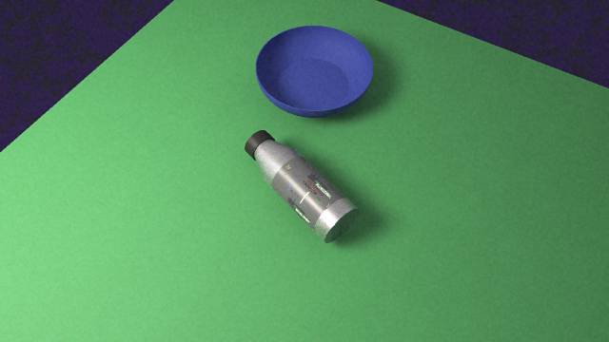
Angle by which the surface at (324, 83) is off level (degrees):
0 deg
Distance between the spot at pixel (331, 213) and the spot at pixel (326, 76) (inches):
8.2 inches
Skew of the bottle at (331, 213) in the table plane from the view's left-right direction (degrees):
49 deg
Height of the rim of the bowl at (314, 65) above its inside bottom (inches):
1.2 inches
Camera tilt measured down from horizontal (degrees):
58 deg
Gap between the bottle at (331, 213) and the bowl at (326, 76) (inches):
1.4 inches
